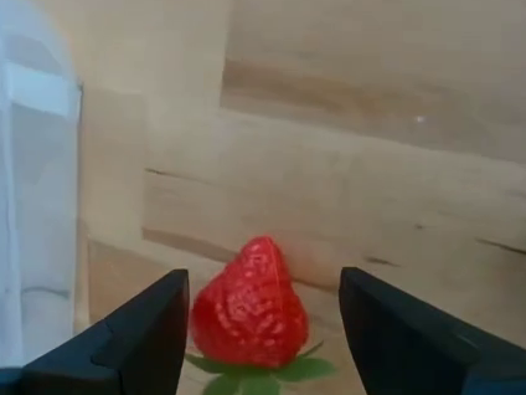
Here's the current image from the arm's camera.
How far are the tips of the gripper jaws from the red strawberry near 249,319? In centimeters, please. My estimate: 1.0 cm.
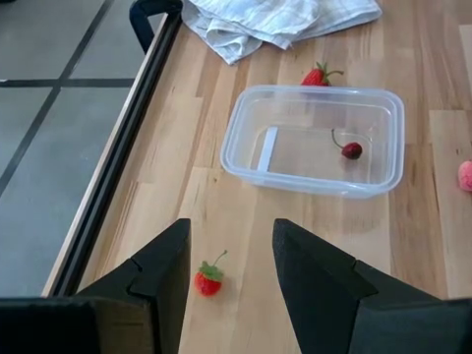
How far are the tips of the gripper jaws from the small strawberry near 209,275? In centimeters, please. My estimate: 22.4 cm.
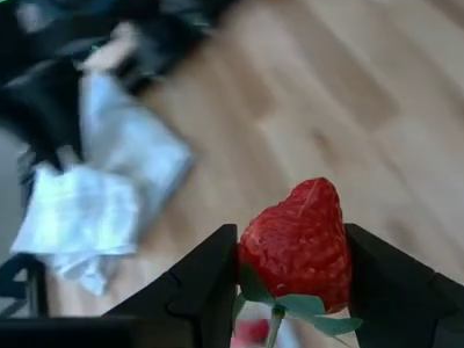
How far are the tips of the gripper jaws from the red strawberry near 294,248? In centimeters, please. My estimate: 2.1 cm.
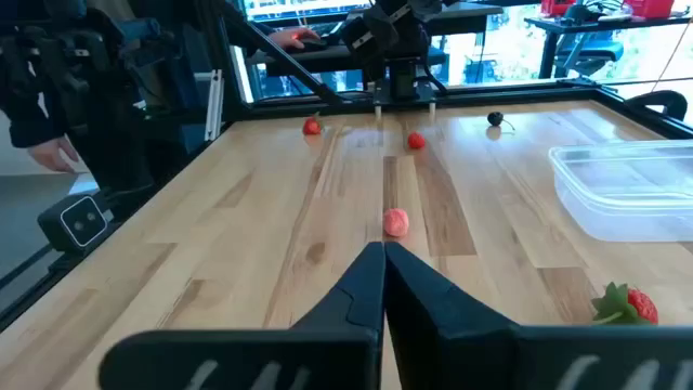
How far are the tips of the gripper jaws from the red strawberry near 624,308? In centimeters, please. My estimate: 21.8 cm.
